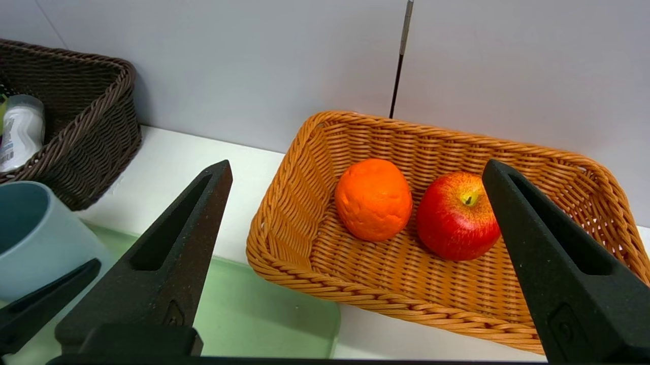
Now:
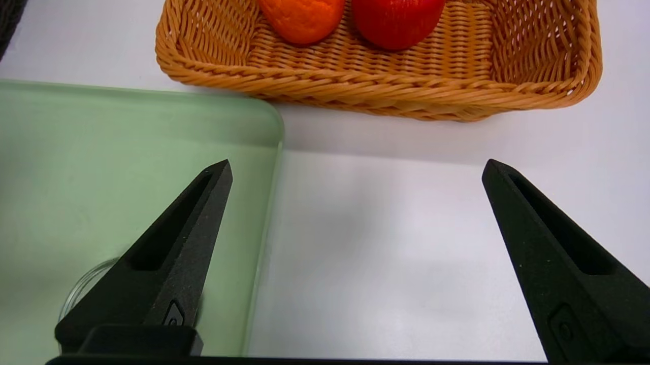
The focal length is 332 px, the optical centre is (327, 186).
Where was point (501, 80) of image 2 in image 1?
hidden
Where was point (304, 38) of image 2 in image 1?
[371, 238]
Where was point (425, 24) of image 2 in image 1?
[484, 248]
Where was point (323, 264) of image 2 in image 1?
out of view
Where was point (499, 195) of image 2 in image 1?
on the gripper
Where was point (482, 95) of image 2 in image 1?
hidden
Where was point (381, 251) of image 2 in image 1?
out of view
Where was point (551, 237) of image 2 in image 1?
on the gripper
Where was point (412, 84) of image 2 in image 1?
[484, 324]
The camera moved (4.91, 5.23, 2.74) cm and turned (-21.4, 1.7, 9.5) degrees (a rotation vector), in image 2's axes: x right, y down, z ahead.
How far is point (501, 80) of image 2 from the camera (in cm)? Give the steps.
Same point in image 1: hidden, so can't triangulate
Estimated depth: about 27.9 cm
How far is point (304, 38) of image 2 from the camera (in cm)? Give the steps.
Same point in image 1: (371, 238)
Lens distortion: small
Without the rotation = (371, 238) rotated by (21.4, -1.7, -9.5) degrees = (359, 106)
Parallax in y = 106 - 38 = 68 px
Pixels from centre = 106 - 186 = -80 px
Depth = (focal length * move down - pixels from centre * move ahead) / parallax = (332 * 5.23 - (-80) * 2.74) / 68 = (1736.36 - (-219.2)) / 68 = 1955.56 / 68 = 28.8 cm
